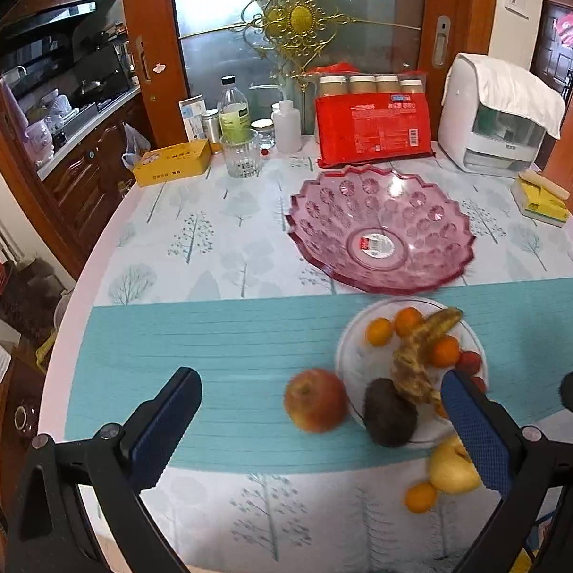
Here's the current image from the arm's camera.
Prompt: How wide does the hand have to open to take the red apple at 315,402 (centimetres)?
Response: To grasp the red apple at 315,402, the gripper must open about 6.3 cm.

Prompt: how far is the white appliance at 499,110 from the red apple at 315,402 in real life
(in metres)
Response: The segment joining the red apple at 315,402 and the white appliance at 499,110 has a length of 0.634 m.

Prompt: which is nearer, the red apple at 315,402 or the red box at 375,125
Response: Comparing the red apple at 315,402 with the red box at 375,125, the nearer to the camera is the red apple.

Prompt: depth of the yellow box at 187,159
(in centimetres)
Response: The yellow box at 187,159 is at a depth of 56.1 cm.

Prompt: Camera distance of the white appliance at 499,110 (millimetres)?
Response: The depth of the white appliance at 499,110 is 431 mm.

